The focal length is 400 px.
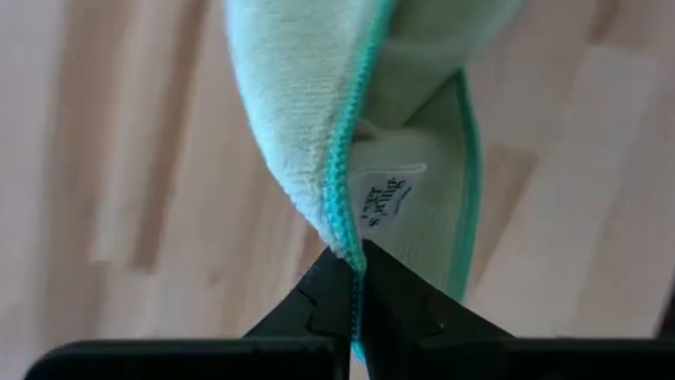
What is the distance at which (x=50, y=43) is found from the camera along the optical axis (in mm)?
233

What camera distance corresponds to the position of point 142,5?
0.756 feet

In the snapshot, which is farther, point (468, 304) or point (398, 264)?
point (468, 304)

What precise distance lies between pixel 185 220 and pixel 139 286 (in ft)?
0.181

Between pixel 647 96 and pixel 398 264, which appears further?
pixel 647 96

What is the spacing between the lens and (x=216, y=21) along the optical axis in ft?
0.759

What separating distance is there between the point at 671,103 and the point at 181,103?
28.9 cm

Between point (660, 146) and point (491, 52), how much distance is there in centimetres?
11.5

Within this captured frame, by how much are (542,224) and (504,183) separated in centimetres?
3.5

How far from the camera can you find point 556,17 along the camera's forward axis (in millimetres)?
231

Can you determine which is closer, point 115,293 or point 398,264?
point 398,264

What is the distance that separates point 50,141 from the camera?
240mm

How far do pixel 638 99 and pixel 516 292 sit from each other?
0.134m

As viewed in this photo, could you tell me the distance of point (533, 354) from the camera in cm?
3.5

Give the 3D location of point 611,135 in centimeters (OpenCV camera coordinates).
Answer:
(16.2, -3.2, 23.9)

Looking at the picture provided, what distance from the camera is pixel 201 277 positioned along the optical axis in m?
0.251

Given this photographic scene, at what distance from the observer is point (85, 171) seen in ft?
0.796

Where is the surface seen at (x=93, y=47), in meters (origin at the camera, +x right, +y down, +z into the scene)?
(-0.148, -0.087, 0.233)

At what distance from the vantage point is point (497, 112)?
0.237m

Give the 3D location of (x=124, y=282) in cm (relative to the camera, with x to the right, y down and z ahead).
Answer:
(-13.9, 6.0, 25.1)

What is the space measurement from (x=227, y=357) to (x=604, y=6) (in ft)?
0.921
